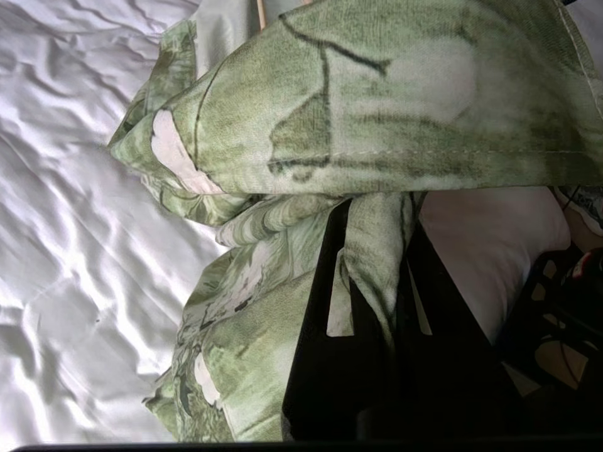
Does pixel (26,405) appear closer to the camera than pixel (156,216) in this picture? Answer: yes
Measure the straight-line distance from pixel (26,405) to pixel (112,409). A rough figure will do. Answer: ~3 inches
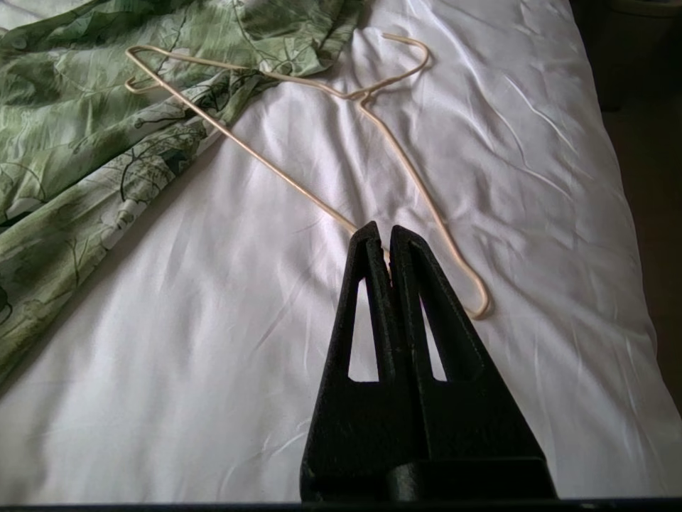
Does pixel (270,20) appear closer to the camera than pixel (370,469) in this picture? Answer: no
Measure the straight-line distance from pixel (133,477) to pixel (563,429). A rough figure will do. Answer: ~10 inches
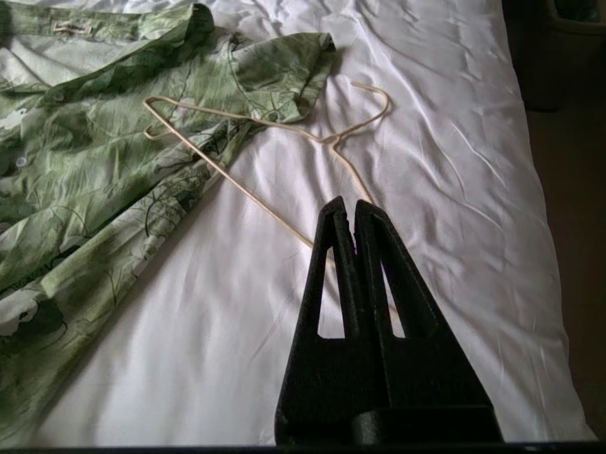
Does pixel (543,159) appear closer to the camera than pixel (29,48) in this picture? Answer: no
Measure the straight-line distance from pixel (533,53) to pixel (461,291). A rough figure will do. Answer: ~45 inches
